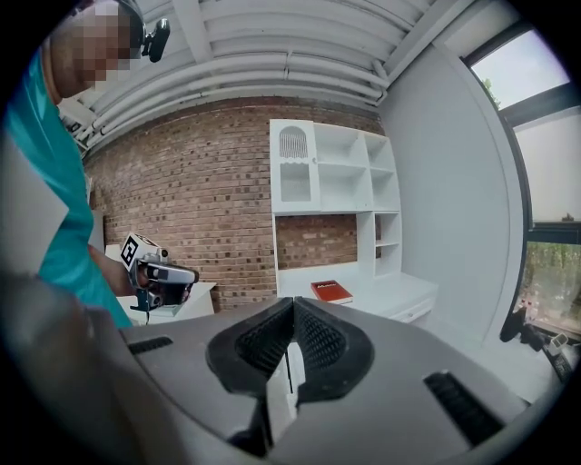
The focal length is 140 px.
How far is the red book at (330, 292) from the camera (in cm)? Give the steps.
True size ≈ 20.2 cm
Edge pixels: (313, 292), (349, 292)
Size in the image = 349 − 313 = 36 px
Depth = focal length × true size / size in the image = 140 × 20.2 / 36 = 78.6 cm
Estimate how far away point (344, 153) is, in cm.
110.1
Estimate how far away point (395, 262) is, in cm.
99.5
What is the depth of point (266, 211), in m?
1.110
